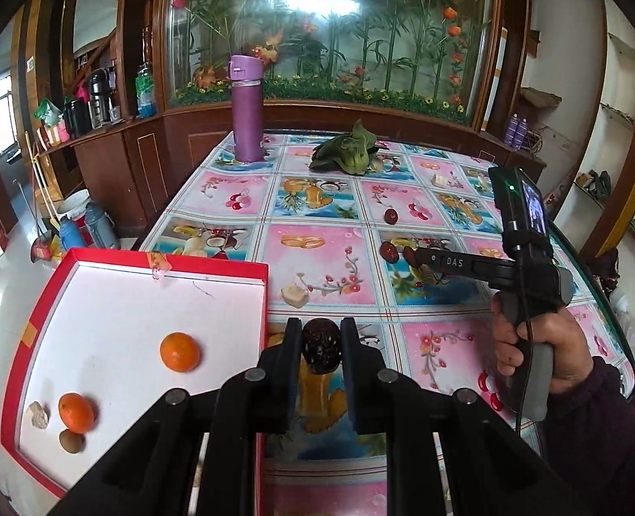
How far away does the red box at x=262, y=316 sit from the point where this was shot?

221 millimetres

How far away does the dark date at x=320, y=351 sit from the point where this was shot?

109 millimetres

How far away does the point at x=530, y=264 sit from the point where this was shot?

144 millimetres

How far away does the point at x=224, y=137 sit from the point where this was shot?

1201 millimetres

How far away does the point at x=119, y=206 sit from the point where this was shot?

1226 millimetres

